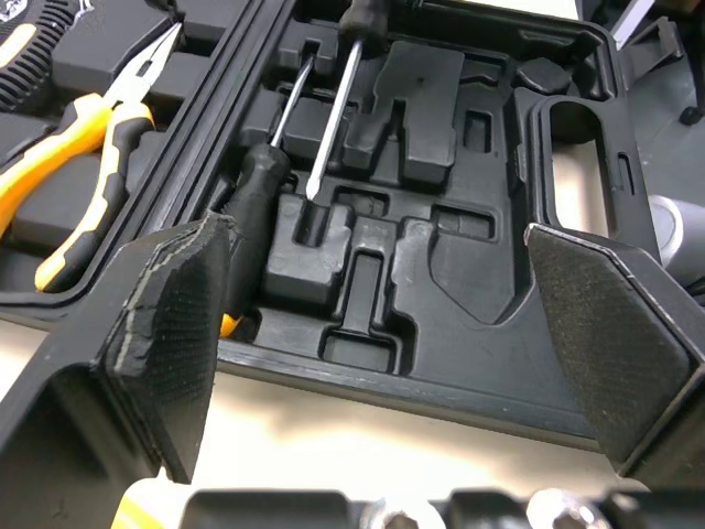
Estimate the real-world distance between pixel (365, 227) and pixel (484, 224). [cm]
Around 5.8 cm, point to point.
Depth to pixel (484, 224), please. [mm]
About 201 mm.
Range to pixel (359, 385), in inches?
Approximately 5.5 in.
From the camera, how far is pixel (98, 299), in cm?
Around 6.1 cm.
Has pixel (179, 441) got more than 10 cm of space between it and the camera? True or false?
false
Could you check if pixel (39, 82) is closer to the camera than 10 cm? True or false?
false
